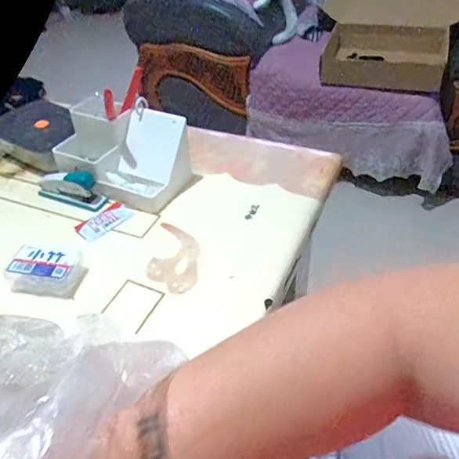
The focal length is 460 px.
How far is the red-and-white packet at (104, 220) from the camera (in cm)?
65.8
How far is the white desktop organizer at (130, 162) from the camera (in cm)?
70.6
